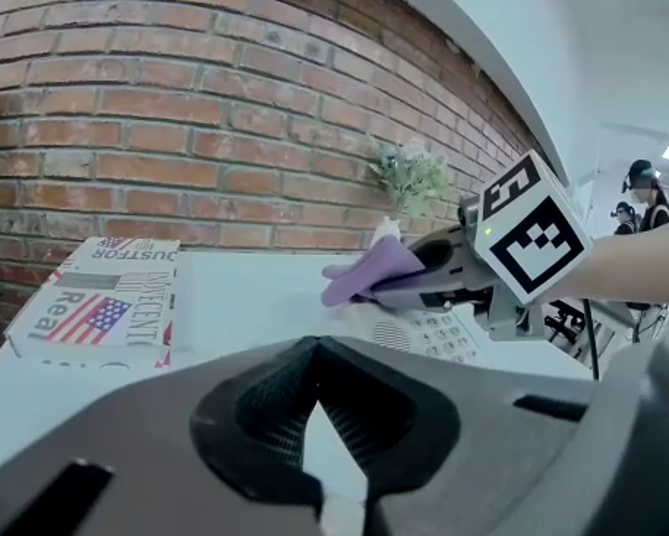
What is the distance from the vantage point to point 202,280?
12.83 inches

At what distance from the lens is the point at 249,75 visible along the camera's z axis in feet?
0.960

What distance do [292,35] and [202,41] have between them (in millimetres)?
175

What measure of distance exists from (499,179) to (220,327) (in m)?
0.331

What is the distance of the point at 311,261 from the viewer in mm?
498

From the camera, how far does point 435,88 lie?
1.620 feet

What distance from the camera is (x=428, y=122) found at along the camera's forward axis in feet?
1.750

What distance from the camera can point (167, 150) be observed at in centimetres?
29.0

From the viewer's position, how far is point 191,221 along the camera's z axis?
37.1 centimetres

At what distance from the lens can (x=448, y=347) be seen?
0.253 meters

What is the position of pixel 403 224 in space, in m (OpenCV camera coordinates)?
(0.211, -0.128, 0.657)

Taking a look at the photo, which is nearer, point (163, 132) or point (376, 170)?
point (163, 132)

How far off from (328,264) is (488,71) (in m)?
0.865

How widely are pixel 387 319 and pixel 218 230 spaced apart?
0.354 m

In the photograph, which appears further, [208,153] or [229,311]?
[208,153]

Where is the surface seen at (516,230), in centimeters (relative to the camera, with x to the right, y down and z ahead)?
(11.5, -1.9, 11.9)

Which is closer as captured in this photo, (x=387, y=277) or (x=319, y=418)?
(x=319, y=418)

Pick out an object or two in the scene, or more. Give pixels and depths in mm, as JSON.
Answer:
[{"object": "desk phone", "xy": [435, 333], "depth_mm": 265}]
